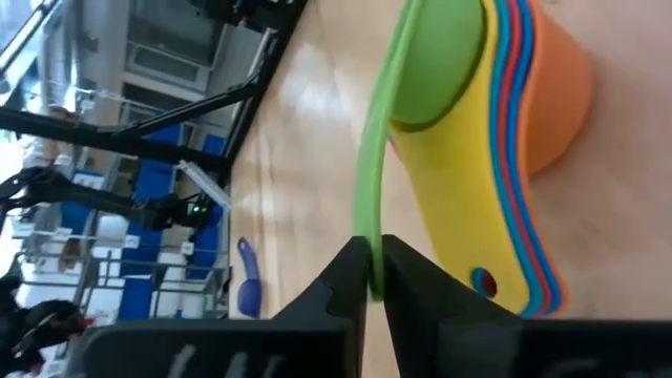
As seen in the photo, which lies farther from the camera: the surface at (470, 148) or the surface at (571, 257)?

The surface at (571, 257).

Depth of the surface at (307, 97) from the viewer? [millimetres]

Roughly 454 mm.

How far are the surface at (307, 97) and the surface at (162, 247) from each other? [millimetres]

Roughly 3571 mm.

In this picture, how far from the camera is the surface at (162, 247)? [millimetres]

Roughly 3486 mm.

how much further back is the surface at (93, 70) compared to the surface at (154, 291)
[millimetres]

Roughly 857 mm.

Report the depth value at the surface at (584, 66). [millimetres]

Roughly 142 mm.

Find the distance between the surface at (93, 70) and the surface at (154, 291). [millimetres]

Roughly 2881 mm.

